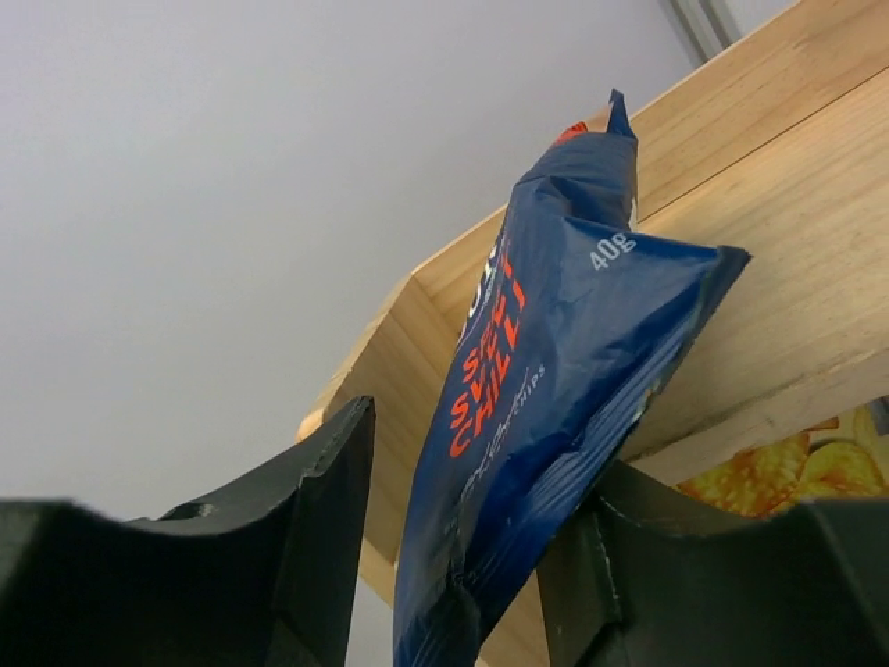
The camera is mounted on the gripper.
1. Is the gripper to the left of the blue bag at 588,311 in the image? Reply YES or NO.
YES
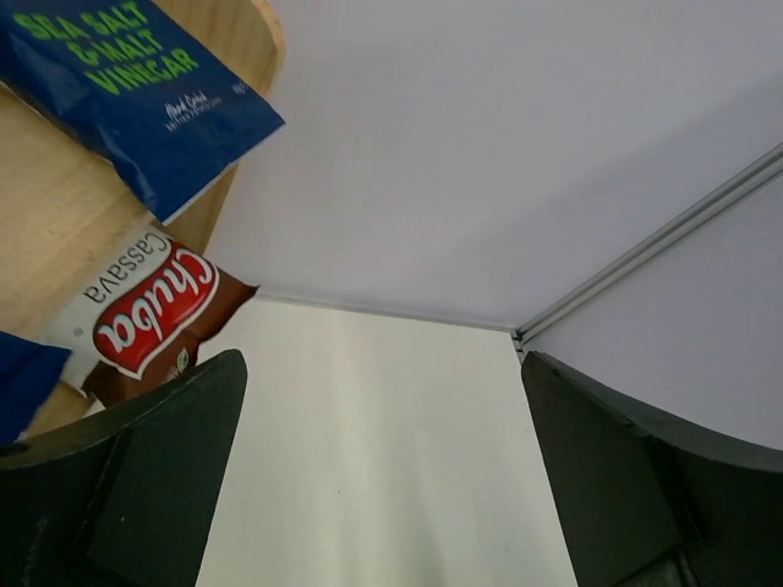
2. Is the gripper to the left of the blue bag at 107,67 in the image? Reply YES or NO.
NO
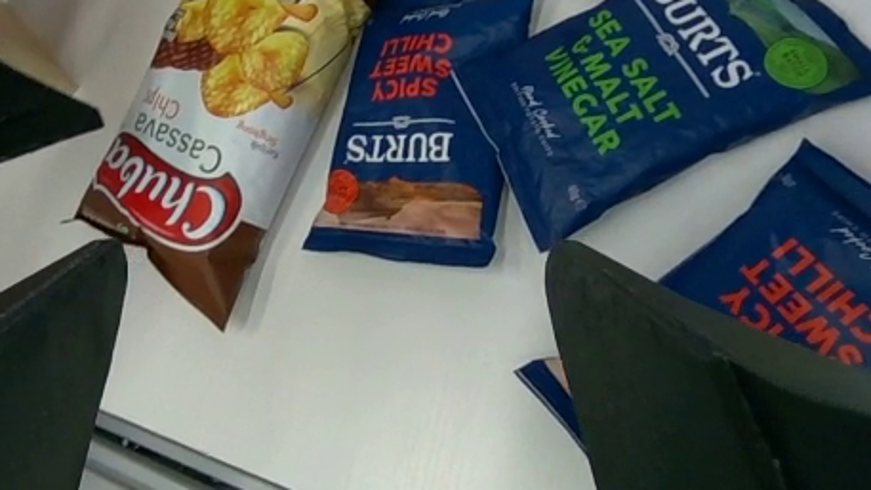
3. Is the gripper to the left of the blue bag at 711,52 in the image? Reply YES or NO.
YES
